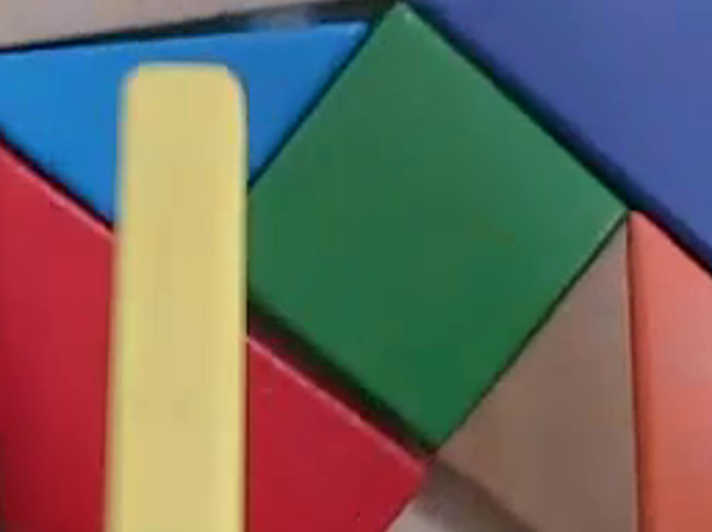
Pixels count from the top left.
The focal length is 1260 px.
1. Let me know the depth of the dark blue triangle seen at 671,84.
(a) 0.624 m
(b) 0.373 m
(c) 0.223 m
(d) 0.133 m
d
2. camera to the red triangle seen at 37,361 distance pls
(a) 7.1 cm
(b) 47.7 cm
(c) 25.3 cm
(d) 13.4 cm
d
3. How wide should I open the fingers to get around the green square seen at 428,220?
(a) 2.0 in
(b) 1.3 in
b
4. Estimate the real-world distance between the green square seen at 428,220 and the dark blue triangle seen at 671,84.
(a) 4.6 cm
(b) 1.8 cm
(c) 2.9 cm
c
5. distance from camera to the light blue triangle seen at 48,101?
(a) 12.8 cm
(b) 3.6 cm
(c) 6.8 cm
a
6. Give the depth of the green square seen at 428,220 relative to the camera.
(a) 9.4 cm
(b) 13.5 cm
b
